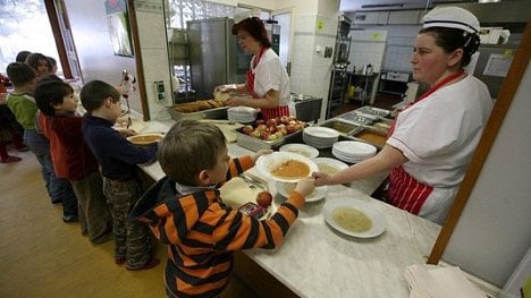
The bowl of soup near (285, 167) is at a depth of 126 cm.
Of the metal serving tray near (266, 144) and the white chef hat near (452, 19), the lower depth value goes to the white chef hat.
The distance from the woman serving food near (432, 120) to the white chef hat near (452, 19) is 38 cm.
